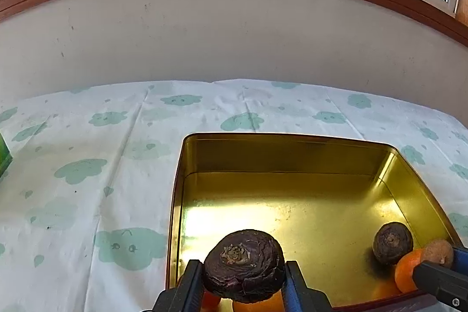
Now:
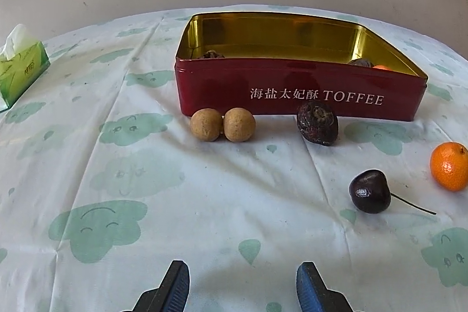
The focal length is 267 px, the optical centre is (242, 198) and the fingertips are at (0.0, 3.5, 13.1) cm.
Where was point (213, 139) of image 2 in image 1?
out of view
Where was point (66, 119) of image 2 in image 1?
[32, 302]
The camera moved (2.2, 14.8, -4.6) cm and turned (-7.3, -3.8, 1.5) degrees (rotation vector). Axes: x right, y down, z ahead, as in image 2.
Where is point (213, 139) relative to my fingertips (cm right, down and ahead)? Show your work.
Match in image 1: out of view, so can't triangulate
Depth ≈ 18.9 cm
Right of the camera = (x - centre x) × depth / focal length = (213 - 242) × 18.9 / 267 = -2.1 cm
Down from the camera = (y - centre y) × depth / focal length = (139 - 198) × 18.9 / 267 = -4.2 cm
Offset = (right, down, depth) - fingertips = (-2.1, -4.2, 18.9) - (0.0, 3.5, 13.1) = (-2.1, -7.7, 5.8) cm
Would closing now pinch that exact spot? no
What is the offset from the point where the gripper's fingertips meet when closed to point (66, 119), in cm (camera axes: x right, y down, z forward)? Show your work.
Match in image 1: (32, 302)
Lens distortion: too large to triangulate
Depth ≈ 22.2 cm
Right of the camera ≈ -18.0 cm
Down from the camera ≈ -8.1 cm
Offset = (right, down, depth) - fingertips = (-18.0, -8.1, 22.2) - (0.0, 3.5, 13.1) = (-18.0, -11.6, 9.1) cm
Would closing now pinch that exact spot? no
